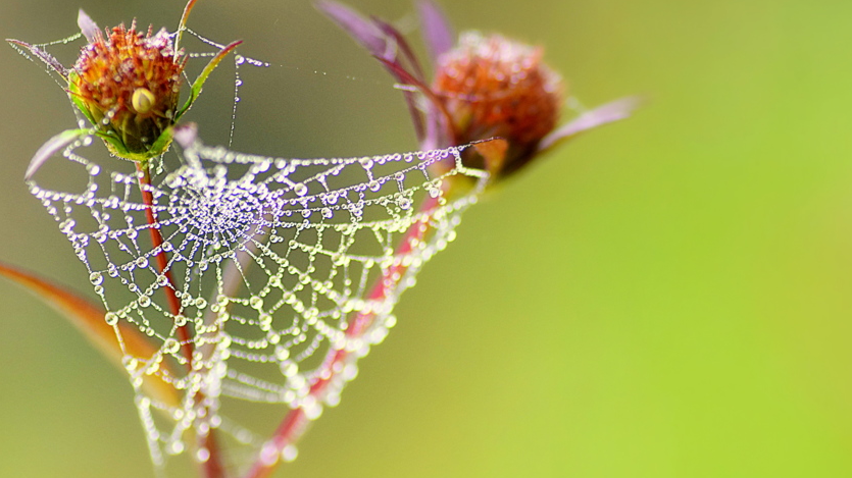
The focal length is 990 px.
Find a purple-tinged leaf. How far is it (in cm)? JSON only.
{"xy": [591, 120], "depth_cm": 9.6}
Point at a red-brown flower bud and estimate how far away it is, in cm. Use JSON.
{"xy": [498, 94], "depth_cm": 9.7}
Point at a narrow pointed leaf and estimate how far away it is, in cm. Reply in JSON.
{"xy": [90, 324], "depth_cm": 8.8}
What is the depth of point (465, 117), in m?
0.10
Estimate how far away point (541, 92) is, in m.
0.10
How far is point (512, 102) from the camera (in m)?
0.10
